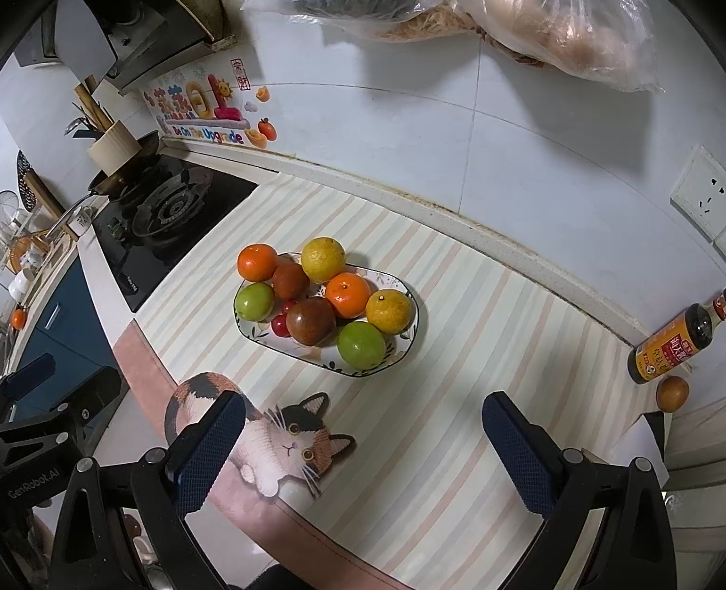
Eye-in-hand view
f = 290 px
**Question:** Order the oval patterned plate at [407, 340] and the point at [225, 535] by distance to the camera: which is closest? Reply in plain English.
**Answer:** In this photo, of the oval patterned plate at [407, 340] and the point at [225, 535], the one closer to the camera is the oval patterned plate at [407, 340].

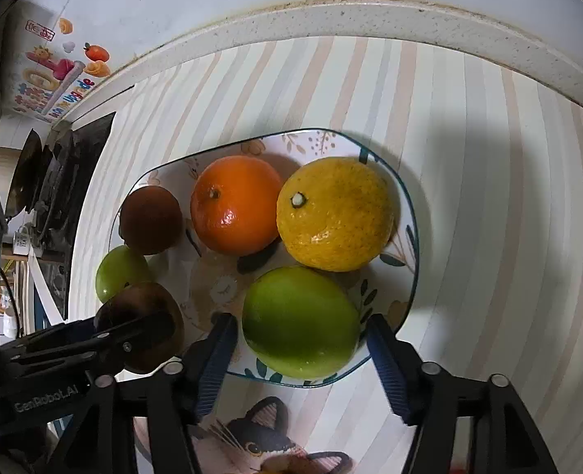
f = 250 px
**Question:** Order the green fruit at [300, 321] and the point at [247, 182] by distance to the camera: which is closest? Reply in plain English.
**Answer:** In this photo, of the green fruit at [300, 321] and the point at [247, 182], the one closer to the camera is the green fruit at [300, 321].

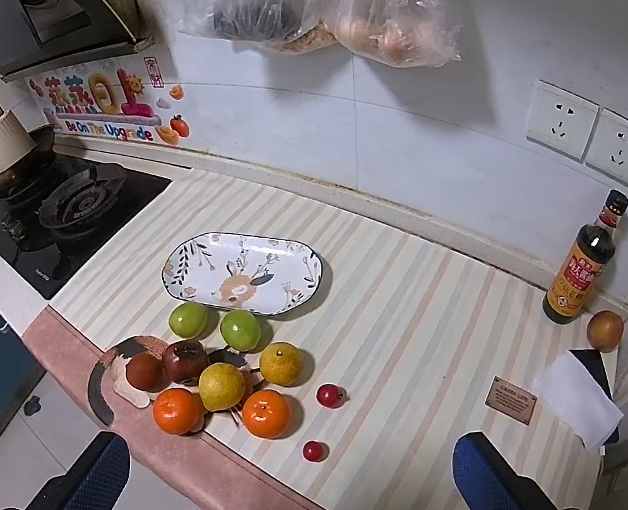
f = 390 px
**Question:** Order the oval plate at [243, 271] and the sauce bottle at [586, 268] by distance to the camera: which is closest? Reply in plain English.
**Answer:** In this photo, of the oval plate at [243, 271] and the sauce bottle at [586, 268], the one closer to the camera is the sauce bottle.

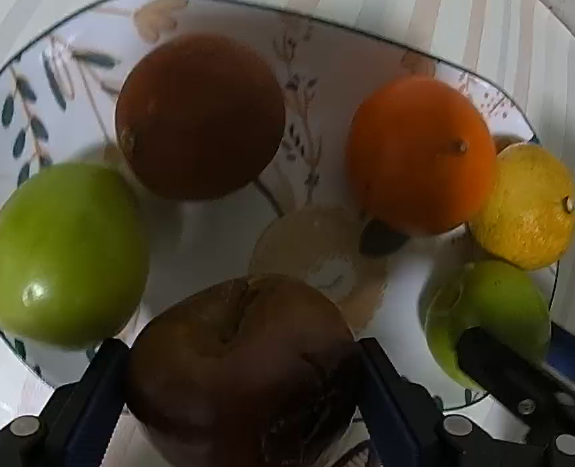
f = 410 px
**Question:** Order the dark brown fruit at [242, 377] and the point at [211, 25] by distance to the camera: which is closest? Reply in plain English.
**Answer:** In this photo, of the dark brown fruit at [242, 377] and the point at [211, 25], the one closer to the camera is the dark brown fruit at [242, 377].

